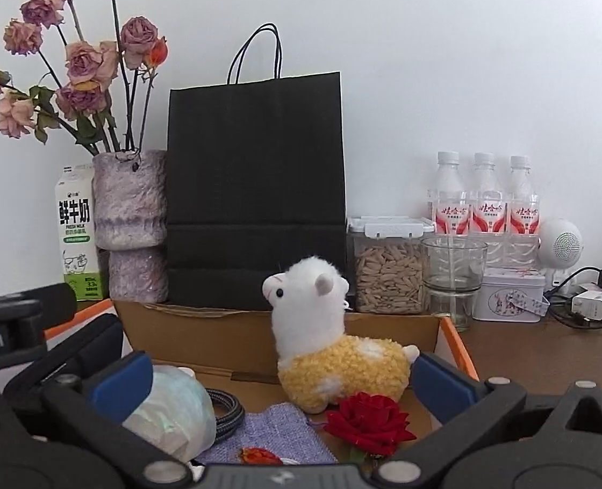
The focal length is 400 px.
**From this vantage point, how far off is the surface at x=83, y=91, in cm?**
Close to 44.3 centimetres.

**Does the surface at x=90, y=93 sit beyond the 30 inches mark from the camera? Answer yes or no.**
No

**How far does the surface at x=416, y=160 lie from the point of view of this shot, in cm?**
I'd estimate 60.4 centimetres.

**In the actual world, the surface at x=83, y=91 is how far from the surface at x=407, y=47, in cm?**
About 49.0 centimetres, straight-line.

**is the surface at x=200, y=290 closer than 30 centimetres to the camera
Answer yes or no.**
No

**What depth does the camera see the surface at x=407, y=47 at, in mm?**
575 millimetres.

